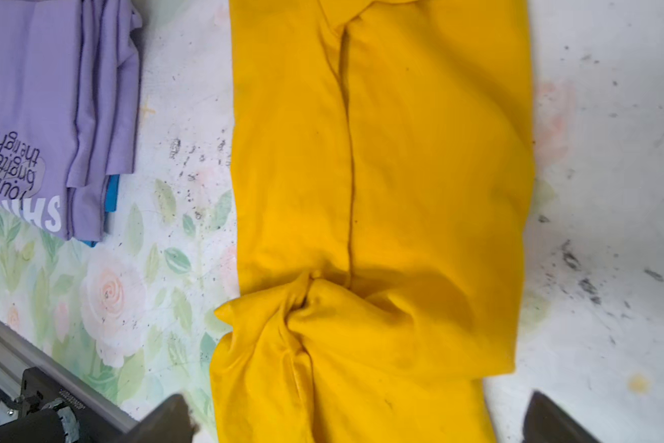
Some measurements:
gripper aim correction toward the cloth at x=383, y=168 = right by 2.0cm, then up by 1.7cm
fingertip advance needed to reach the cloth at x=383, y=168 = 14.3cm
